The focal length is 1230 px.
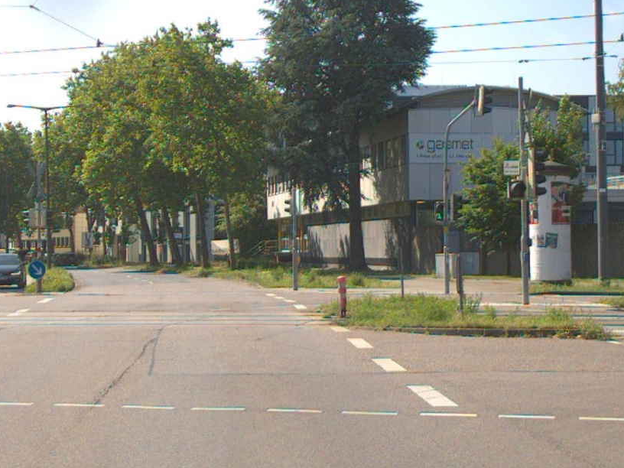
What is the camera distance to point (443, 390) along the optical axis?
12887mm

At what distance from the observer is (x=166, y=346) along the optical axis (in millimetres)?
18069

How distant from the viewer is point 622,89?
47.5 metres

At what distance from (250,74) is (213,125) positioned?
456cm

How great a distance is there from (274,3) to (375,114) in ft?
30.3

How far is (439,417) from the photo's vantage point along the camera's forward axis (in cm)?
1086

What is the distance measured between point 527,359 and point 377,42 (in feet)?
165

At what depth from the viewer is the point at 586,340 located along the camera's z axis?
18301mm

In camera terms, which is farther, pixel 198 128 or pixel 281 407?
pixel 198 128

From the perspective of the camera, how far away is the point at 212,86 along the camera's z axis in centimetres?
6349

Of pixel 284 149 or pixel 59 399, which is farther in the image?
pixel 284 149

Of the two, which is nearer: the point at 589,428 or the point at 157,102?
the point at 589,428

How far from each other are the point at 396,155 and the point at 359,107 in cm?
604

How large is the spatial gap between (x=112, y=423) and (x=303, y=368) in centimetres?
467

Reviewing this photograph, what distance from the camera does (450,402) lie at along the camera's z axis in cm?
1183

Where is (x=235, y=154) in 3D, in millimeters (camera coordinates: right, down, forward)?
(-3962, -3927, 63965)

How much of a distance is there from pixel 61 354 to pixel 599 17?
89.5ft

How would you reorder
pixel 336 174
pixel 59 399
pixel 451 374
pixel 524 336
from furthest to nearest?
pixel 336 174
pixel 524 336
pixel 451 374
pixel 59 399

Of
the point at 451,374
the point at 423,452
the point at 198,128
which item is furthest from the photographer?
the point at 198,128

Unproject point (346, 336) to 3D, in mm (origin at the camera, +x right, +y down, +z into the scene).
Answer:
(538, 1542, 19432)

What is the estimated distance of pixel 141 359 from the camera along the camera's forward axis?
16472mm

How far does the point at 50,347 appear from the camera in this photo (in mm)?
18024

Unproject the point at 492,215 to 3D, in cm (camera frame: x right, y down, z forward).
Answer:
(817, -81, 5590)
